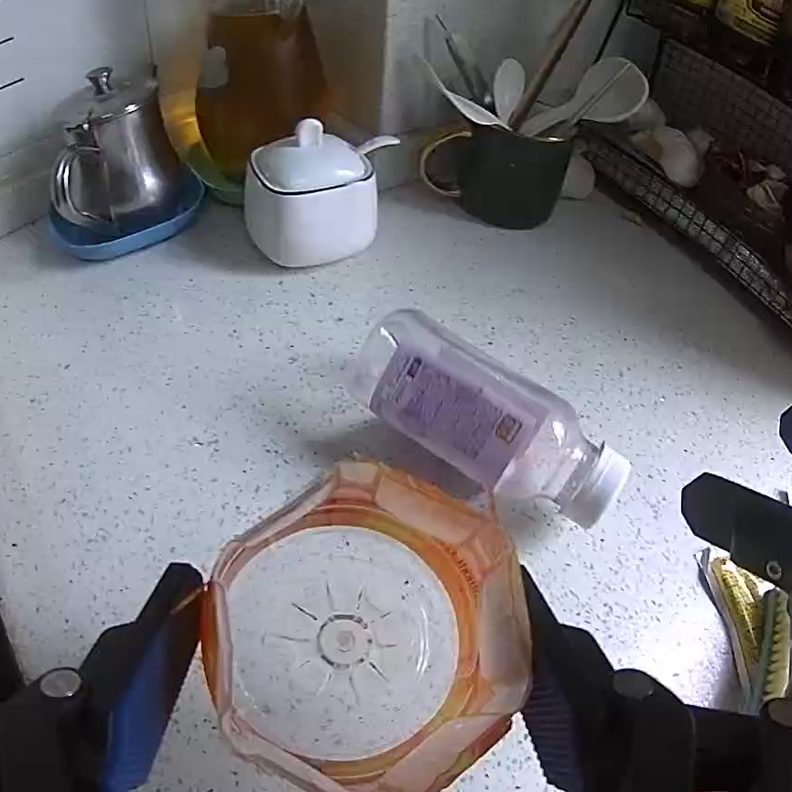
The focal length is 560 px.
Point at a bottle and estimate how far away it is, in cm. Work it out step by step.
Position in the image: (499, 428)
Opposite edges: (459, 470), (518, 374)
Size in the image = sqrt((518 - 459)**2 + (470 - 374)**2) = 113 px
Real size ~ 5.1 cm
Depth = focal length * real size / size in the image = 560 * 5.1 / 113 = 25.3 cm
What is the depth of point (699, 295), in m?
0.388
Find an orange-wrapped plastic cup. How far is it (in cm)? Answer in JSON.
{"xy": [367, 643], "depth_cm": 8.3}
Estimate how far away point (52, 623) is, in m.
0.234
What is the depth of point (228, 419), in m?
0.306
